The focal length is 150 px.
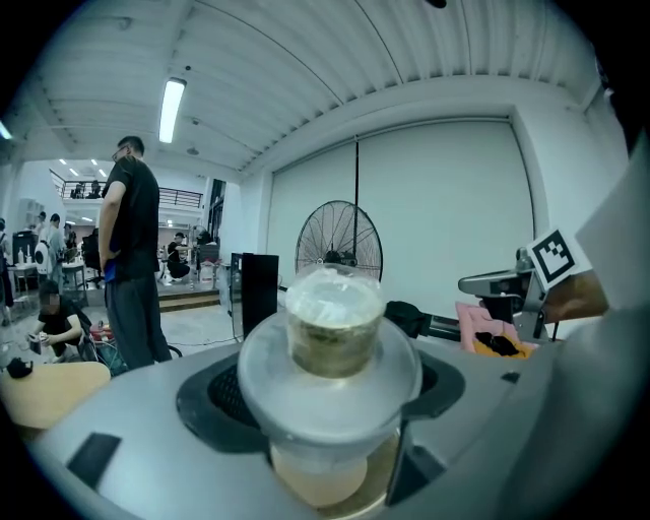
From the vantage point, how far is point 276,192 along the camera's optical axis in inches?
112.15

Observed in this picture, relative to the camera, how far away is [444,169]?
3.844ft

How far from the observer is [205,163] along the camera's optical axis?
267.9cm

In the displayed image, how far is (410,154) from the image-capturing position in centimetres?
136.6

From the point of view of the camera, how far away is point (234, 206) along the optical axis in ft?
12.387

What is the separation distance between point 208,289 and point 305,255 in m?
3.120

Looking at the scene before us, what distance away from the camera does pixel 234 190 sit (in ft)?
12.711

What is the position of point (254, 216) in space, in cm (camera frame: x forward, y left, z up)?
(297.2, 149.9, 91.9)

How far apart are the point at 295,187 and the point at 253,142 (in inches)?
51.08

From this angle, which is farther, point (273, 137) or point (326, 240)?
point (273, 137)

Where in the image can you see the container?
(332,326)

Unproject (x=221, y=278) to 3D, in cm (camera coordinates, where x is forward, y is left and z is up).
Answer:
(259.9, 199.6, -35.1)

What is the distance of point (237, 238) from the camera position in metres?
3.528

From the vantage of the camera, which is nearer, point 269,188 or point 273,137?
point 273,137

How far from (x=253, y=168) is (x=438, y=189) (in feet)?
11.659

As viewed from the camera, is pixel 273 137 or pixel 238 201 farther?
pixel 238 201

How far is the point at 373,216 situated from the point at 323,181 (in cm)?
99.9

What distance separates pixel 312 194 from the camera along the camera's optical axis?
2.252 m
